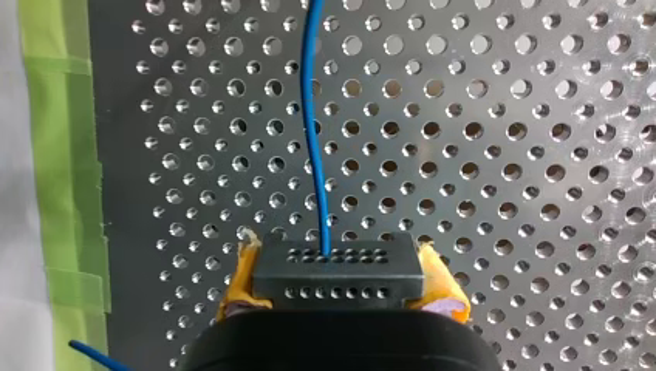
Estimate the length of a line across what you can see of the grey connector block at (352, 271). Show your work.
Real span: about 4.1 cm
Opposite edges: (254, 271), (421, 271)
Span in the image = 421 - 254 = 167 px
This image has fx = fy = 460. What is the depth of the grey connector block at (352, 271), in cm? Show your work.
Depth = focal length * real span / span in the image = 460 * 4.1 / 167 = 11.3 cm
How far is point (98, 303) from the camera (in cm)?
29.3
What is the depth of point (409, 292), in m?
0.112
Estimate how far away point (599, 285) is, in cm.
24.2
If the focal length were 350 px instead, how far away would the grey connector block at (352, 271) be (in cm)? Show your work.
Depth = focal length * real span / span in the image = 350 * 4.1 / 167 = 8.6 cm
